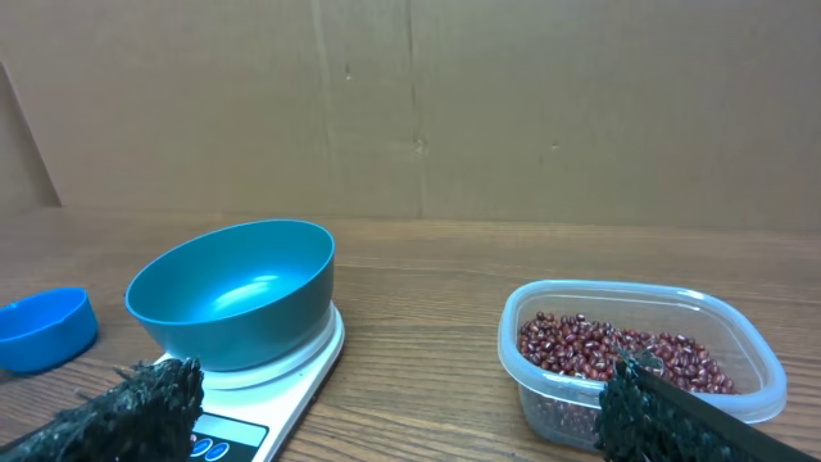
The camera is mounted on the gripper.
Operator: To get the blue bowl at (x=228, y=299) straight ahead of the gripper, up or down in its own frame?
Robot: down
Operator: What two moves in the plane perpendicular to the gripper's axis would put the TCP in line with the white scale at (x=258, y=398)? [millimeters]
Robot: 114 millimeters left, 178 millimeters down
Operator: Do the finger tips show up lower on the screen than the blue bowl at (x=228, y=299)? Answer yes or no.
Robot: yes
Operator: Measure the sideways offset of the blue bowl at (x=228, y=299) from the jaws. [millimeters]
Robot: 177 millimeters left
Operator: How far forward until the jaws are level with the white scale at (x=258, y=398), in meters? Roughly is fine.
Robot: approx. 0.16 meters
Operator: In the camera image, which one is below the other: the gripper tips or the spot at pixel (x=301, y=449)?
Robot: the spot at pixel (x=301, y=449)
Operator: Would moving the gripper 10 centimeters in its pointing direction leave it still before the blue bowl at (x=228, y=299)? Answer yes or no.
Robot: yes
